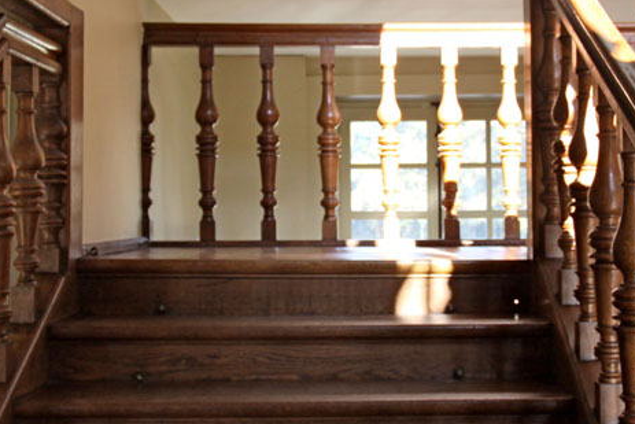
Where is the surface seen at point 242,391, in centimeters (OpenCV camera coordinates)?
(-17, 40, 229)

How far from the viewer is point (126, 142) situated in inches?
133

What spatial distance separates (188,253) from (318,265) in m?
0.69

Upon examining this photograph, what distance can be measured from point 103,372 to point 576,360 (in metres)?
1.12

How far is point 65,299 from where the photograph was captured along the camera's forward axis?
259 centimetres

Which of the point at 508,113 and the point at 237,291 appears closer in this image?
the point at 237,291

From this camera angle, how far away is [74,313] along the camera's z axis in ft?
8.76

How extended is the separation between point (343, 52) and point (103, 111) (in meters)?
2.99

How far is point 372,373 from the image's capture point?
241cm

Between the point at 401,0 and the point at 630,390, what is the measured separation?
257cm

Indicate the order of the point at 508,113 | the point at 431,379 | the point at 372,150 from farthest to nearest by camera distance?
the point at 372,150
the point at 508,113
the point at 431,379

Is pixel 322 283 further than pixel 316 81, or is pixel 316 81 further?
pixel 316 81

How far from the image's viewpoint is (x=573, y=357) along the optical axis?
2.17 m

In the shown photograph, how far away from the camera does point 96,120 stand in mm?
2998

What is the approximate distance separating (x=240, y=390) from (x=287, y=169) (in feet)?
11.6

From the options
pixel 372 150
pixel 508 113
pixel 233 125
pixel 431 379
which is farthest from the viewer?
pixel 372 150

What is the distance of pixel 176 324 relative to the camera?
2.45 meters

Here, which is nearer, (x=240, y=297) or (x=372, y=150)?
(x=240, y=297)

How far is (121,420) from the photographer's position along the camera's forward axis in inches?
88.2

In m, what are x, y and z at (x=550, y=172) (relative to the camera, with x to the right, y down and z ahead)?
(0.58, -0.10, 2.47)

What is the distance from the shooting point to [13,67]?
7.90ft

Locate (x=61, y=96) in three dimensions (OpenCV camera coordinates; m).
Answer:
(-0.66, -0.30, 2.62)

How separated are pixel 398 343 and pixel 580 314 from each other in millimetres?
486
